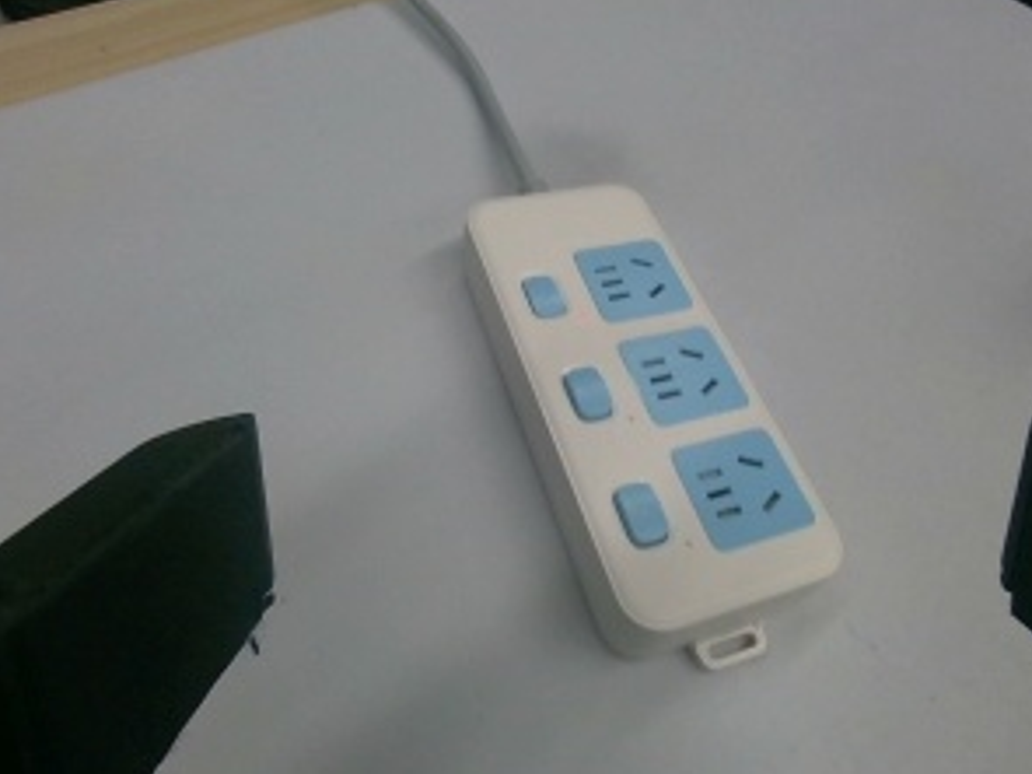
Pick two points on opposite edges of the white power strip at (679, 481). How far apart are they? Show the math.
Real span ≈ 17.4 cm
Endpoints: (568, 189), (746, 657)
Span in the image = √((746 - 568)² + (657 - 189)²) = 501 px
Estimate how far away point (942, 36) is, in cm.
46.7
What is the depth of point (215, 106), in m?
0.330
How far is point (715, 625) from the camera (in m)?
0.206
